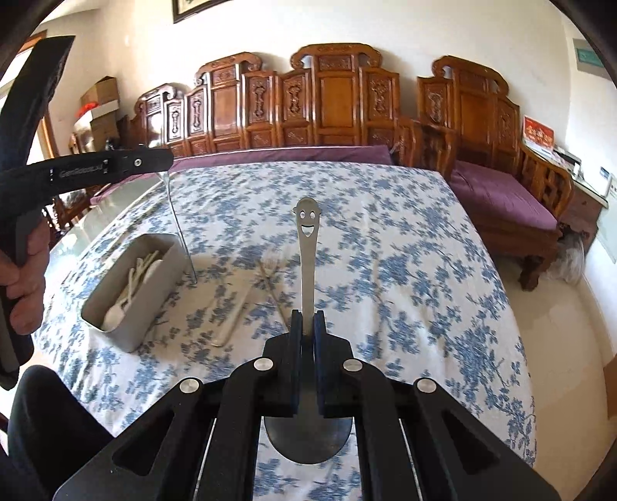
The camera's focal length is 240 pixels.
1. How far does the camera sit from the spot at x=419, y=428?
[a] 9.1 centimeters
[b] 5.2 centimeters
b
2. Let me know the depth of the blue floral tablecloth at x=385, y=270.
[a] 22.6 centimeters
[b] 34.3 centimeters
b
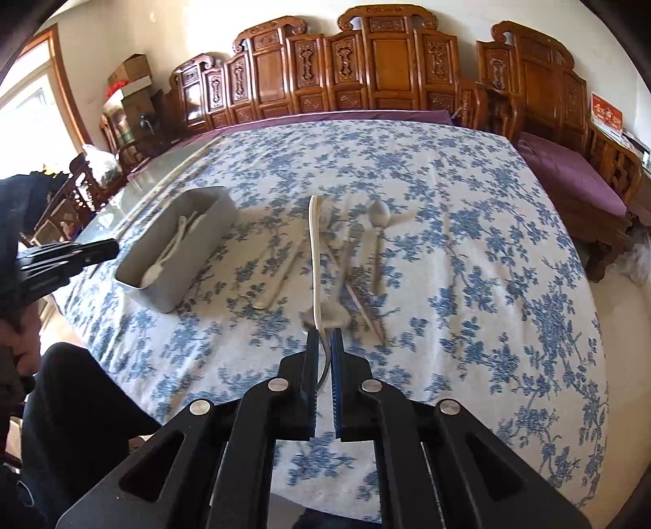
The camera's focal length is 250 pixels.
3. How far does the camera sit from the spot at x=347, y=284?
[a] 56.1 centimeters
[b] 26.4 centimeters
b
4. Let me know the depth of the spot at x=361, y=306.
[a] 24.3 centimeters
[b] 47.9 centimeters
a
